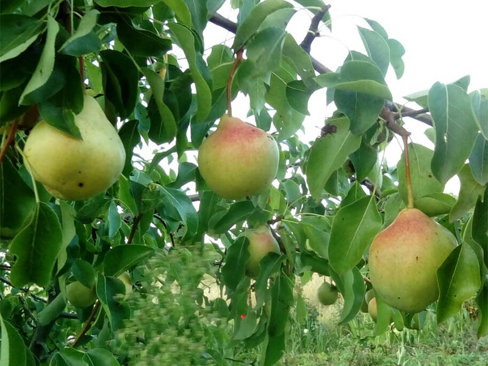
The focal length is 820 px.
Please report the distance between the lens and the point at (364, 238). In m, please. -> The distance between the lens and the point at (364, 238) is 0.705 meters.
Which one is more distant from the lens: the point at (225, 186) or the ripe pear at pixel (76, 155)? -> Of the point at (225, 186) and the ripe pear at pixel (76, 155), the more remote from the camera is the point at (225, 186).
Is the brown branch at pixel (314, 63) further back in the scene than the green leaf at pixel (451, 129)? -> Yes.
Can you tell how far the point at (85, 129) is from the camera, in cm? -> The point at (85, 129) appears at a camera distance of 60.4 centimeters.
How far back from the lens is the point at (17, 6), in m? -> Looking through the camera, the point at (17, 6) is about 0.614 meters away.
